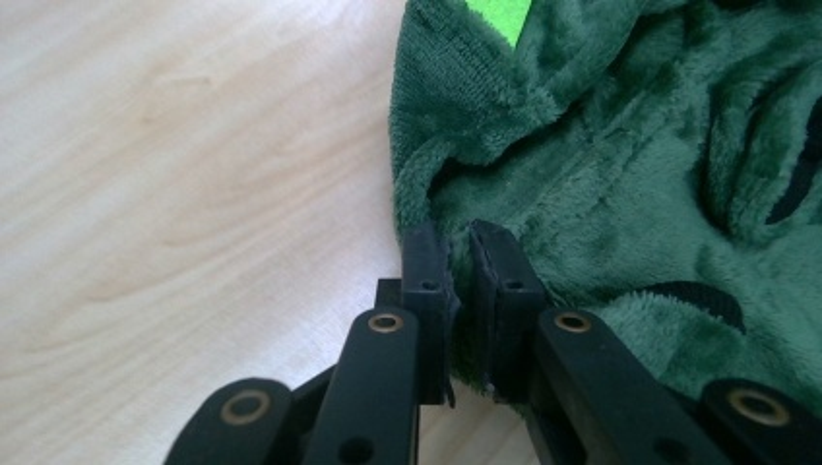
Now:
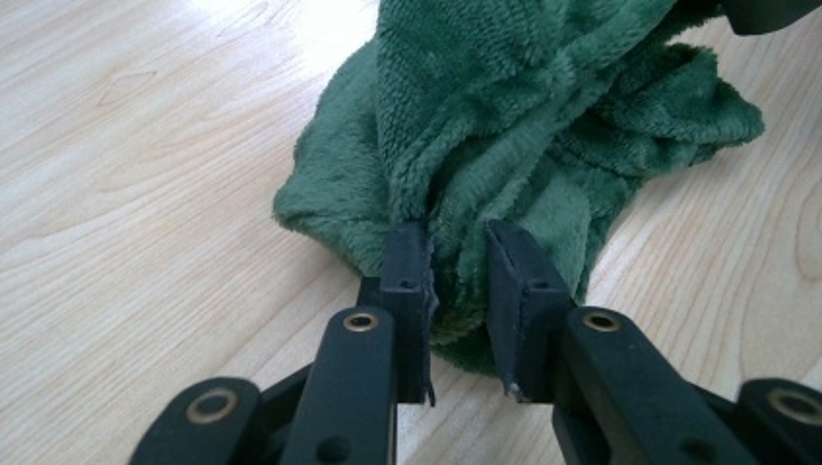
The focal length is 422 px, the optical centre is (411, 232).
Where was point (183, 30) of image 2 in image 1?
[234, 19]
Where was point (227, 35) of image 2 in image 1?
[291, 34]
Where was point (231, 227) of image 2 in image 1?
[330, 303]
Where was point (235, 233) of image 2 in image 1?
[335, 311]
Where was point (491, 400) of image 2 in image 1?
out of view
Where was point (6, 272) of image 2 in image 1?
[71, 345]
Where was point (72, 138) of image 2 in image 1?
[118, 166]
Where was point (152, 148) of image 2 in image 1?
[220, 188]
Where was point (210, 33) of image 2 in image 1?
[269, 28]
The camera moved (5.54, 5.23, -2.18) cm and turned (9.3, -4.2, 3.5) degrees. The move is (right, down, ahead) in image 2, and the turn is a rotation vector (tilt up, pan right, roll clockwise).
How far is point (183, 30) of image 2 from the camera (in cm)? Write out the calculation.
Match in image 1: (234, 19)
Lens distortion: small
Without the rotation = (234, 19) rotated by (-9.3, 4.2, -3.5) degrees = (269, 113)
Disparity in x = 269 - 183 = 86 px
Pixels from centre = 269 - 411 = -142 px
Depth = (focal length * move right - pixels from centre * move ahead) / disparity = (422 * 5.54 - (-142) * (-2.18)) / 86 = (2337.88 - 309.56) / 86 = 2028.32 / 86 = 23.6 cm
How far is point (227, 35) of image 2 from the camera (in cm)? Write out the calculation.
Match in image 1: (291, 34)
Lens distortion: small
Without the rotation = (291, 34) rotated by (-9.3, 4.2, -3.5) degrees = (321, 121)
Disparity in x = 321 - 227 = 94 px
Pixels from centre = 321 - 411 = -90 px
Depth = (focal length * move right - pixels from centre * move ahead) / disparity = (422 * 5.54 - (-90) * (-2.18)) / 94 = (2337.88 - 196.2) / 94 = 2141.68 / 94 = 22.8 cm
